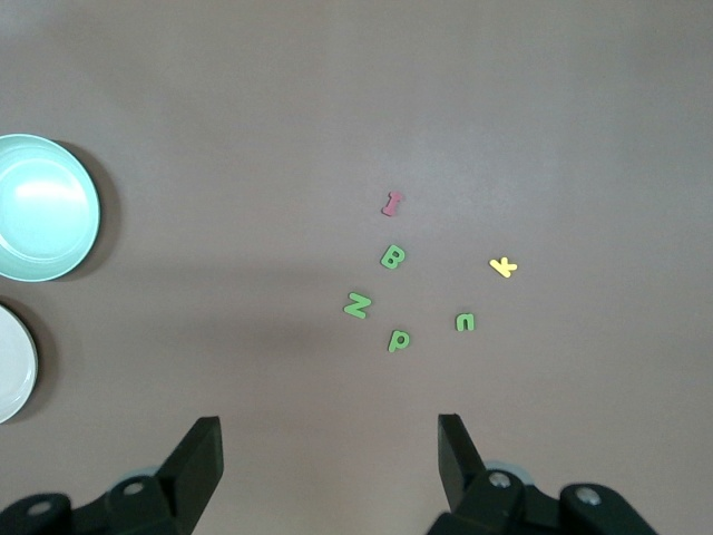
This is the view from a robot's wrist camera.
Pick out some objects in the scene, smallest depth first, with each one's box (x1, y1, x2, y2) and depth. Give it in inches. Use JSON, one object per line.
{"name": "turquoise plate", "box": [0, 135, 100, 282], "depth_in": 23.5}
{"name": "green letter", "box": [381, 245, 406, 270], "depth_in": 23.5}
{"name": "green letter", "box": [456, 313, 476, 332], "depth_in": 23.8}
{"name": "green letter", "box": [343, 292, 372, 319], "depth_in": 23.9}
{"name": "green letter", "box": [389, 330, 410, 352], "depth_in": 24.1}

